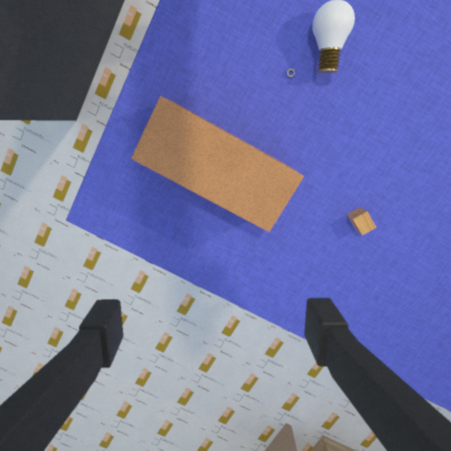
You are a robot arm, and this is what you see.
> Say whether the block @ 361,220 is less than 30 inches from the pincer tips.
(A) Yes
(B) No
A
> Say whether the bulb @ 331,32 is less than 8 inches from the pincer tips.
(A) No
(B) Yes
A
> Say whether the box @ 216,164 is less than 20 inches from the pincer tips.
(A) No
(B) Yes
B
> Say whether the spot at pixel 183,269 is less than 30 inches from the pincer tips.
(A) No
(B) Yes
B
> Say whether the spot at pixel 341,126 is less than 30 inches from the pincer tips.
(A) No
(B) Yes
B
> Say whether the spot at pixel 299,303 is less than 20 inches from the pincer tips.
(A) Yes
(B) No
A
